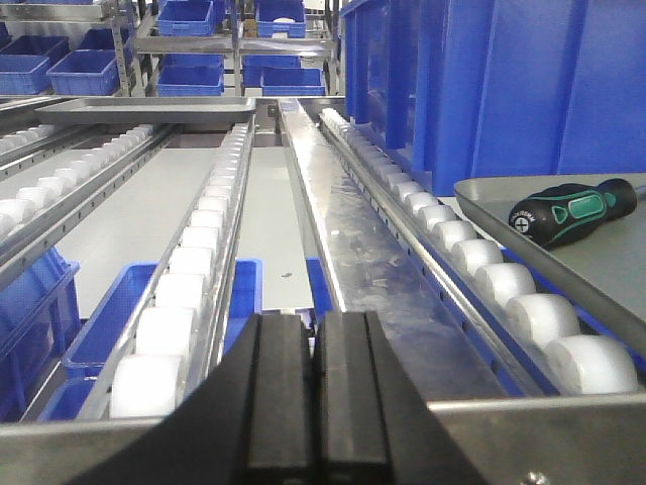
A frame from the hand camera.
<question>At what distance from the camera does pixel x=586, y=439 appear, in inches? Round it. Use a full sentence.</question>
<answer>Seen from the camera, pixel x=586, y=439 lies at a depth of 6 inches.</answer>
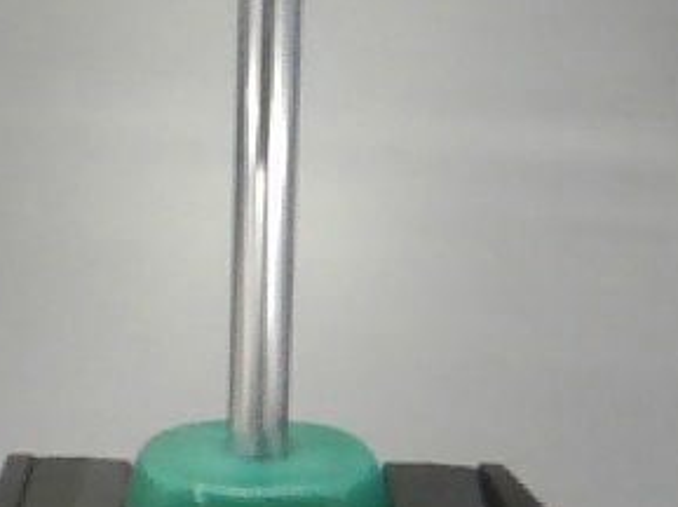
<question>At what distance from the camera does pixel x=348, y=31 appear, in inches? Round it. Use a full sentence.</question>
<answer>Seen from the camera, pixel x=348, y=31 lies at a depth of 78 inches.</answer>
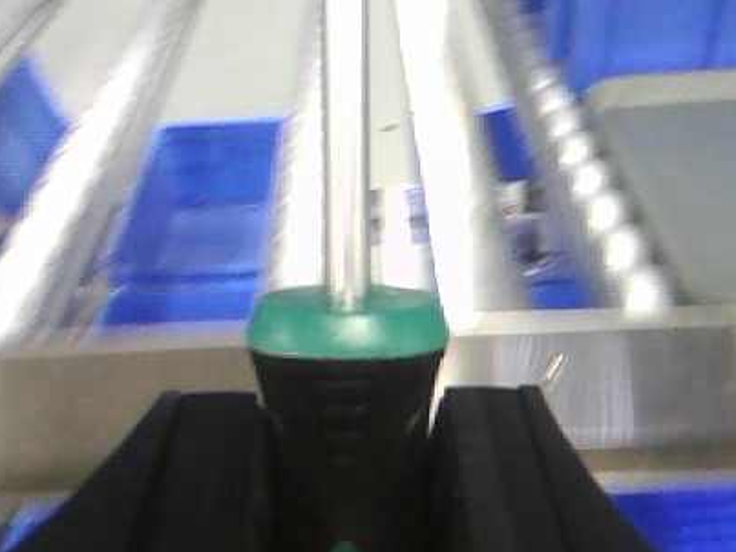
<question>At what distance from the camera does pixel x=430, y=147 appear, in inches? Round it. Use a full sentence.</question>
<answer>Seen from the camera, pixel x=430, y=147 lies at a depth of 21 inches.</answer>
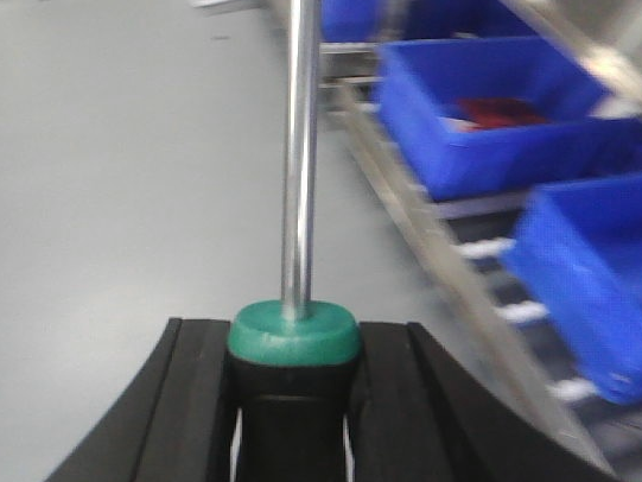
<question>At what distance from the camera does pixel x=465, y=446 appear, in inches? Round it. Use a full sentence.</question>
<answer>Seen from the camera, pixel x=465, y=446 lies at a depth of 3 inches.</answer>
